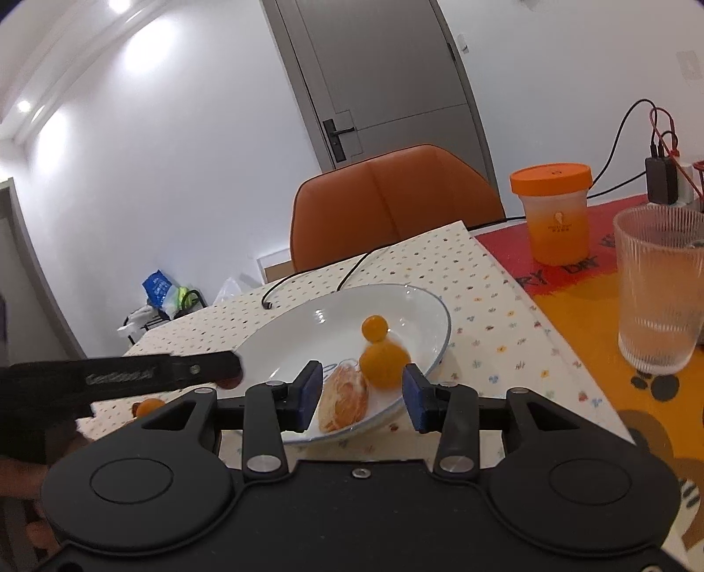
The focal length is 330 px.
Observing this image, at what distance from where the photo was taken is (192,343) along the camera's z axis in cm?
47.2

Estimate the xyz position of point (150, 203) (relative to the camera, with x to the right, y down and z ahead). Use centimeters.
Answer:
(-133.7, -55.5, 171.9)

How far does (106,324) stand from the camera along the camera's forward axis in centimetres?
209.4

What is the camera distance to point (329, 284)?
50.5 cm

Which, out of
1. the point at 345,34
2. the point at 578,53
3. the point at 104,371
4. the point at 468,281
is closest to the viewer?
the point at 104,371

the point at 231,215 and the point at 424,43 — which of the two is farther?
the point at 231,215

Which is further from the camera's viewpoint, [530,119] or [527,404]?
[530,119]

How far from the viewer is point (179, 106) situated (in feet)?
4.867

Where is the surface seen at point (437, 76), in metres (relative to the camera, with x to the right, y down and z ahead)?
(0.397, -1.122, 1.421)

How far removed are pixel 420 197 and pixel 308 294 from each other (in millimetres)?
385

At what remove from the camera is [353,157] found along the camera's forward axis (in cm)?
161.3

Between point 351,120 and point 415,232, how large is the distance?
1104 mm

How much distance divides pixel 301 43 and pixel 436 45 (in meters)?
0.711

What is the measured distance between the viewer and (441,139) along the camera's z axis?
1560 mm

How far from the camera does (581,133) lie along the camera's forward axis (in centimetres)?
74.4

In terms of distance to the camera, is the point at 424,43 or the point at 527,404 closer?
the point at 527,404

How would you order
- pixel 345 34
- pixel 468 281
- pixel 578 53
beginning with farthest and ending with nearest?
1. pixel 345 34
2. pixel 578 53
3. pixel 468 281

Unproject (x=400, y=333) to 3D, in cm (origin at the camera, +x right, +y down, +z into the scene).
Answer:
(3.6, 3.9, 30.2)

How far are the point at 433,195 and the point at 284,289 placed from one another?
40.0 centimetres

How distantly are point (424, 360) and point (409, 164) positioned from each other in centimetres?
59.9

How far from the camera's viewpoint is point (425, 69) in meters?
1.407

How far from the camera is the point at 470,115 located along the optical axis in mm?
1499

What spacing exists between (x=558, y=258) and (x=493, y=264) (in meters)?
0.081
